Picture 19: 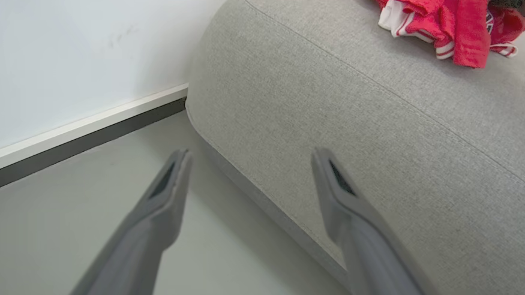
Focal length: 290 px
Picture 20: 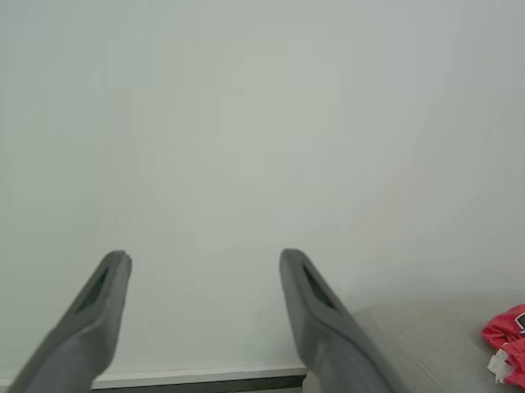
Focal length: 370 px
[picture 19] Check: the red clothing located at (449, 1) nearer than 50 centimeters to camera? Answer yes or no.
Yes
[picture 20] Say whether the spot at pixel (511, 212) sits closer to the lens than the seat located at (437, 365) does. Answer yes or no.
No
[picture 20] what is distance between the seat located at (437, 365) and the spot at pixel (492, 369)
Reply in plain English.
approx 6.7 centimeters
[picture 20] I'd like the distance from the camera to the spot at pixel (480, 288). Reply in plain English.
Looks like 100.5 centimeters.
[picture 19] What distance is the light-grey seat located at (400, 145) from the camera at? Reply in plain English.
29.9 centimeters or so.
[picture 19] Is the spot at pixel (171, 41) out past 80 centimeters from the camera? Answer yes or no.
No
